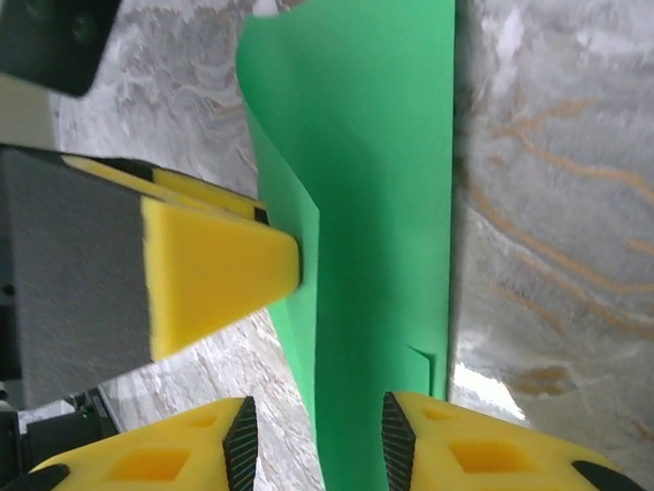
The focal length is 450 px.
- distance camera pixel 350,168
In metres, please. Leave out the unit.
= 0.13
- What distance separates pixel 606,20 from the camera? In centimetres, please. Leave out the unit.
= 8
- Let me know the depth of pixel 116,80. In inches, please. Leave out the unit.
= 13
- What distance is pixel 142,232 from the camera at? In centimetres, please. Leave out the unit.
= 9
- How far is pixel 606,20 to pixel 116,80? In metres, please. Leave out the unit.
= 0.34
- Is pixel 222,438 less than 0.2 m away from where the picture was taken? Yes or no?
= yes
